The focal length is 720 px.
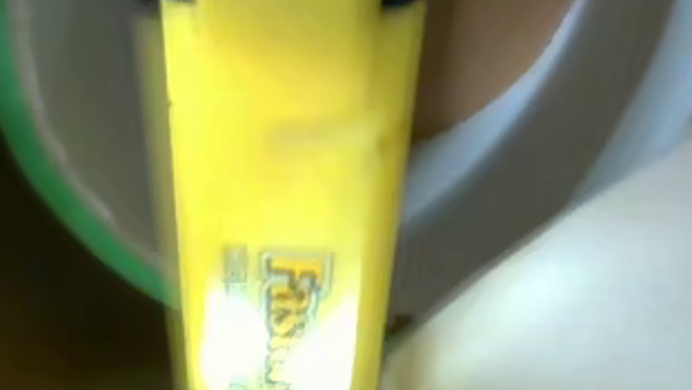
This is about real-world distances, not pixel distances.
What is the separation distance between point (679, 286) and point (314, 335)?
0.129 feet

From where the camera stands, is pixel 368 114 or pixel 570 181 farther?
pixel 570 181

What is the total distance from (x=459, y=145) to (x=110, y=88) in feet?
0.218

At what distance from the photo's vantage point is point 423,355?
9.1 cm

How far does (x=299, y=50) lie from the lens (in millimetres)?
66

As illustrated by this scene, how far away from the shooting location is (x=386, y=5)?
0.213 ft

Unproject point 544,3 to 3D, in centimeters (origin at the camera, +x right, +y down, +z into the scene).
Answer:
(3.3, -3.2, 13.0)

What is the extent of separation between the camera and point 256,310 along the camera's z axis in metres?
0.083

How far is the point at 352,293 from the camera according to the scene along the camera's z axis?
8.1 cm

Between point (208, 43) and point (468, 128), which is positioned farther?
point (468, 128)

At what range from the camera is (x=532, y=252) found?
0.084 m

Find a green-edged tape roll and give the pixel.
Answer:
(18, 137)

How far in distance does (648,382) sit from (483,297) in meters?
0.019

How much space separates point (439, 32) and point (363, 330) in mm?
65

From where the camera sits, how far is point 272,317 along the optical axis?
0.083m

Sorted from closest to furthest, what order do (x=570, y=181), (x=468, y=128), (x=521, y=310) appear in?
1. (x=521, y=310)
2. (x=570, y=181)
3. (x=468, y=128)

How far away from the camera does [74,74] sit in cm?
9.2

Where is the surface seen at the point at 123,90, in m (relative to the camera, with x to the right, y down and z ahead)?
(-0.032, -0.015, 0.100)

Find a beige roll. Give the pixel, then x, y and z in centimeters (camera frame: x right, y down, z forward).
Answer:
(673, 290), at (3.4, 1.0, 8.1)
